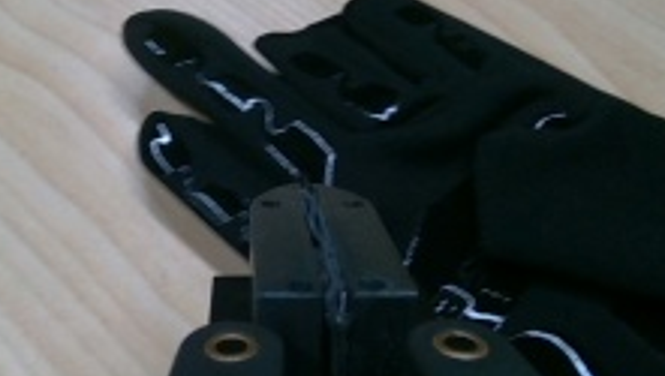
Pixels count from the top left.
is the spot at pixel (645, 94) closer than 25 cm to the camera Yes
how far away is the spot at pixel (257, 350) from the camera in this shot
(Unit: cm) 6.7
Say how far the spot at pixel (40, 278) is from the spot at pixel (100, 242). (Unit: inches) 0.6
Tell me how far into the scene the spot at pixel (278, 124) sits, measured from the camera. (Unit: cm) 16.0
